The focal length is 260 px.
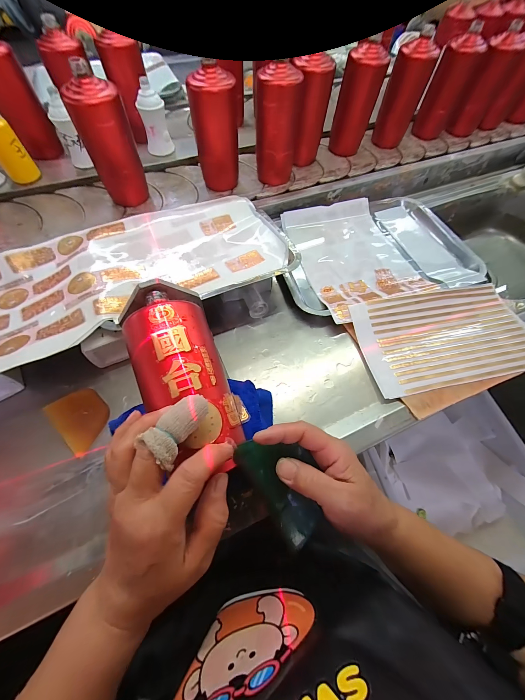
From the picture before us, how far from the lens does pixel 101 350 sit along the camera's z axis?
1.161 ft

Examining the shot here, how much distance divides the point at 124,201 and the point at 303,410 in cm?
52.0

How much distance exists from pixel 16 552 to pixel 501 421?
3.637 feet

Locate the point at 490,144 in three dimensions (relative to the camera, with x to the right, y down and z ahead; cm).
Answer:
(60.2, -54.3, 69.4)

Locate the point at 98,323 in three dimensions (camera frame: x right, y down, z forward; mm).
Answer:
(-211, -34, 337)

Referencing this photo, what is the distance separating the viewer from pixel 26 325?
0.352 m

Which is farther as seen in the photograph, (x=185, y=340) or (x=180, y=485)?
(x=185, y=340)

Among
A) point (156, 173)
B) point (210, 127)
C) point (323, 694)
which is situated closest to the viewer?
point (323, 694)

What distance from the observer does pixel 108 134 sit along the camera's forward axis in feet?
1.404

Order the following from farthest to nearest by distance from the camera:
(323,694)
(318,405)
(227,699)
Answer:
(318,405) > (227,699) > (323,694)

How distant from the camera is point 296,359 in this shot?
387 millimetres

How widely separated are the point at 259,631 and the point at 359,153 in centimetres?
88.5

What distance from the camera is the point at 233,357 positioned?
386mm

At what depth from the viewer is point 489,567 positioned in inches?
8.89

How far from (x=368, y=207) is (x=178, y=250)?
41.0cm

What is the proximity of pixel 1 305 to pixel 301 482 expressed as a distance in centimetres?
46.4

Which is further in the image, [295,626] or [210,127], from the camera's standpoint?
[210,127]

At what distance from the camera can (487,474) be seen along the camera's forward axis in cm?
81.9

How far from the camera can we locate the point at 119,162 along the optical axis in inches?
18.09

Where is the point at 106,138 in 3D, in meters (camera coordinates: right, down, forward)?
(-0.256, -0.347, 0.430)

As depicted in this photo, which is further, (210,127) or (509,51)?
(509,51)

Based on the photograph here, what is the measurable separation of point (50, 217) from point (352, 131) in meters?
0.673

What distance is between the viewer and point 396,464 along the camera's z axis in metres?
0.852
